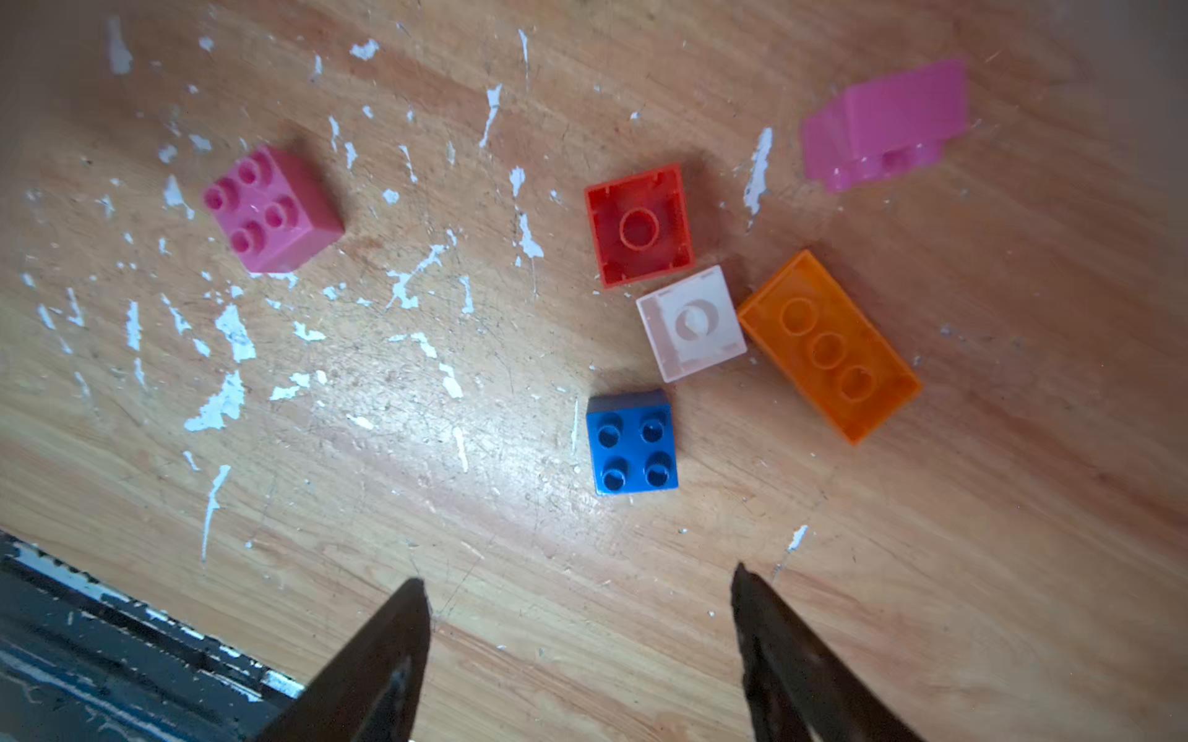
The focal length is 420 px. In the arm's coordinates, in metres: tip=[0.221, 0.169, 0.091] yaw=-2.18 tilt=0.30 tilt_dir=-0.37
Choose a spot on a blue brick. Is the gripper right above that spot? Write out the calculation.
Blue brick: pixel (632, 443)
Going straight down, the gripper lands at: (596, 474)
Gap right in the picture ≈ 0.013 m
Gap up in the picture ≈ 0.011 m
Picture right, in the arm's axes = (cos(yaw), sin(yaw)) = (cos(-2.18), sin(-2.18)) = (-0.572, -0.820)
Picture up, in the arm's axes = (-sin(yaw), cos(yaw)) = (0.820, -0.572)
Move = gap right · picture right + gap up · picture up = 0.013 · (-0.572, -0.820) + 0.011 · (0.820, -0.572) = (0.002, -0.017) m
Goal = tip + move = (0.221, 0.169) + (0.002, -0.017) = (0.223, 0.152) m
Distance to move = √(0.002² + (-0.017)²) = 0.017 m
Lined up (within 0.02 m)? 0.017 < 0.02, so yes
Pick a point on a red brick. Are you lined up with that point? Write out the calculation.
Red brick: pixel (639, 223)
Going straight down, the gripper lands at: (596, 474)
Gap right in the picture ≈ 0.013 m
Gap up in the picture ≈ 0.086 m
Picture right, in the arm's axes = (cos(yaw), sin(yaw)) = (cos(-2.18), sin(-2.18)) = (-0.572, -0.820)
Picture up, in the arm's axes = (-sin(yaw), cos(yaw)) = (0.820, -0.572)
Move = gap right · picture right + gap up · picture up = 0.013 · (-0.572, -0.820) + 0.086 · (0.820, -0.572) = (0.063, -0.060) m
Goal = tip + move = (0.221, 0.169) + (0.063, -0.060) = (0.284, 0.109) m
Distance to move = √(0.063² + (-0.060)²) = 0.087 m
Lined up (within 0.02 m)? 0.087 ≥ 0.02, so no
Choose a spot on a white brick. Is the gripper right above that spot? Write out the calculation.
White brick: pixel (690, 323)
Going straight down, the gripper lands at: (596, 474)
Gap right in the picture ≈ 0.033 m
Gap up in the picture ≈ 0.054 m
Picture right, in the arm's axes = (cos(yaw), sin(yaw)) = (cos(-2.18), sin(-2.18)) = (-0.572, -0.820)
Picture up, in the arm's axes = (-sin(yaw), cos(yaw)) = (0.820, -0.572)
Move = gap right · picture right + gap up · picture up = 0.033 · (-0.572, -0.820) + 0.054 · (0.820, -0.572) = (0.025, -0.058) m
Goal = tip + move = (0.221, 0.169) + (0.025, -0.058) = (0.246, 0.111) m
Distance to move = √(0.025² + (-0.058)²) = 0.063 m
Lined up (within 0.02 m)? 0.063 ≥ 0.02, so no
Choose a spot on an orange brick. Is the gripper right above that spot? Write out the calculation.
Orange brick: pixel (828, 345)
Going straight down, the gripper lands at: (596, 474)
Gap right in the picture ≈ 0.084 m
Gap up in the picture ≈ 0.046 m
Picture right, in the arm's axes = (cos(yaw), sin(yaw)) = (cos(-2.18), sin(-2.18)) = (-0.572, -0.820)
Picture up, in the arm's axes = (-sin(yaw), cos(yaw)) = (0.820, -0.572)
Move = gap right · picture right + gap up · picture up = 0.084 · (-0.572, -0.820) + 0.046 · (0.820, -0.572) = (-0.010, -0.095) m
Goal = tip + move = (0.221, 0.169) + (-0.010, -0.095) = (0.211, 0.074) m
Distance to move = √((-0.010)² + (-0.095)²) = 0.096 m
Lined up (within 0.02 m)? 0.096 ≥ 0.02, so no
